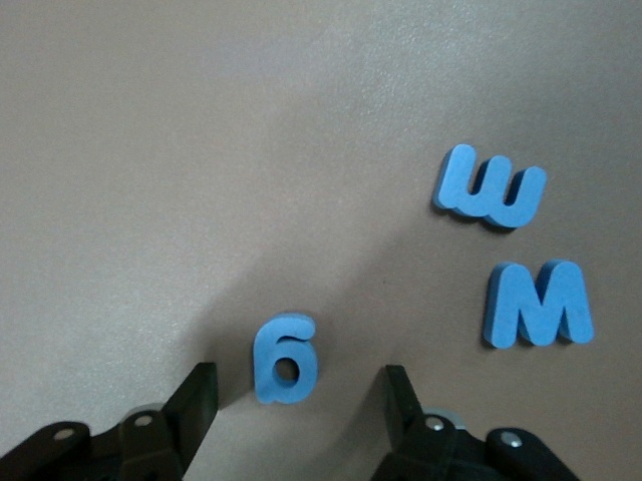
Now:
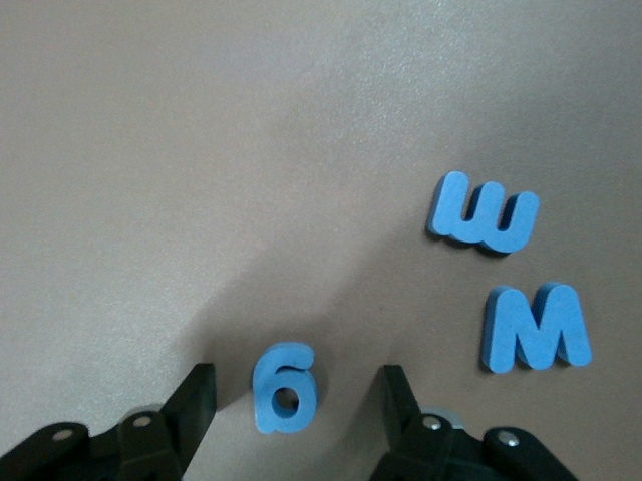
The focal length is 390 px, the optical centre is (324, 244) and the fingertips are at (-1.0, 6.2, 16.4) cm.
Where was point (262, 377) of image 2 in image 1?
[262, 349]
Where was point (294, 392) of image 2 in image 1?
[295, 363]
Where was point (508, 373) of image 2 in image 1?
[509, 349]
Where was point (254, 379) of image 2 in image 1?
[254, 352]
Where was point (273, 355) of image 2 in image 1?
[274, 325]
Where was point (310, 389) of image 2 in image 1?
[311, 360]
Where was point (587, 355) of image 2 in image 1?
[589, 332]
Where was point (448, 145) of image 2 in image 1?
[456, 119]
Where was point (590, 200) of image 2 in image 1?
[597, 178]
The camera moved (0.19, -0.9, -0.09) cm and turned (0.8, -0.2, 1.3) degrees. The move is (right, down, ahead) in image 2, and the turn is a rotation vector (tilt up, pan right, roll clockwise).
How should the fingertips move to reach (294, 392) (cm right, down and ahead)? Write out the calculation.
In image 1: (295, 363)
Lens distortion: small
With the camera's turn undone = (295, 363) rotated by (-0.8, 0.2, -1.3) degrees = (299, 370)
Parallax in y = 370 - 392 = -22 px
Pixels from centre = 370 - 244 = 126 px
Depth = (focal length × move down - pixels from centre × move ahead) / parallax = (390 × (-0.9) - 126 × (-0.09)) / (-22) = (-351 - (-11.34)) / (-22) = -339.66 / (-22) = 15.4 cm
Right of the camera = (x - centre x) × depth / focal length = (294 - 324) × 15.4 / 390 = -1.2 cm
Down from the camera = (y - centre y) × depth / focal length = (392 - 244) × 15.4 / 390 = 5.8 cm
From the fingertips = (right, down, depth) - fingertips = (-1.2, 5.8, 15.4) - (-1.0, 6.2, 16.4) = (-0.2, -0.4, -1.0) cm
Between the fingers? yes
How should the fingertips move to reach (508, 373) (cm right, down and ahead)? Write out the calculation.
In image 1: (509, 349)
Lens distortion: small
With the camera's turn undone = (509, 349) rotated by (-0.8, 0.2, -1.3) degrees = (514, 351)
Parallax in y = 351 - 373 = -22 px
Pixels from centre = 351 - 244 = 107 px
Depth = (focal length × move down - pixels from centre × move ahead) / parallax = (390 × (-0.9) - 107 × (-0.09)) / (-22) = (-351 - (-9.63)) / (-22) = -341.37 / (-22) = 15.5 cm
Right of the camera = (x - centre x) × depth / focal length = (508 - 324) × 15.5 / 390 = 7.3 cm
Down from the camera = (y - centre y) × depth / focal length = (373 - 244) × 15.5 / 390 = 5.1 cm
From the fingertips = (right, down, depth) - fingertips = (7.3, 5.1, 15.5) - (-1.0, 6.2, 16.4) = (8.3, -1.1, -0.9) cm
Between the fingers? no
